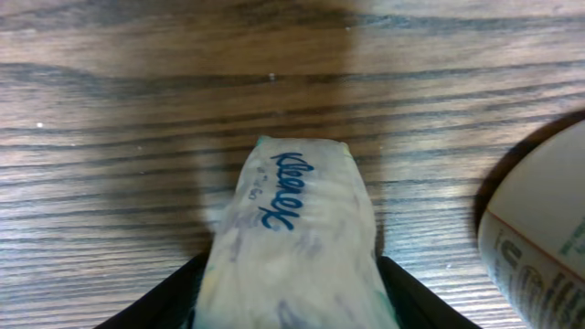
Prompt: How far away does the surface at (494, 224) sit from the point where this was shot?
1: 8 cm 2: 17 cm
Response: 1

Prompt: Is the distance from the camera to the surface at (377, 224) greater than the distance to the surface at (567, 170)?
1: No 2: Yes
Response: 2

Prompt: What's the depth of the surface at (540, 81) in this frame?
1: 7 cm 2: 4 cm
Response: 1

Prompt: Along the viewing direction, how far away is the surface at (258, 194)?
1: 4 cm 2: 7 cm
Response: 2

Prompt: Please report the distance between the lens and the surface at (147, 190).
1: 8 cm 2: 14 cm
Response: 1

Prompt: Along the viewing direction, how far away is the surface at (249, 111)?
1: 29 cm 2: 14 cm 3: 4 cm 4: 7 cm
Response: 4

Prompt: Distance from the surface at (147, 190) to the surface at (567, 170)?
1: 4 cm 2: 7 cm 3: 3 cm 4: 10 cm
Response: 4

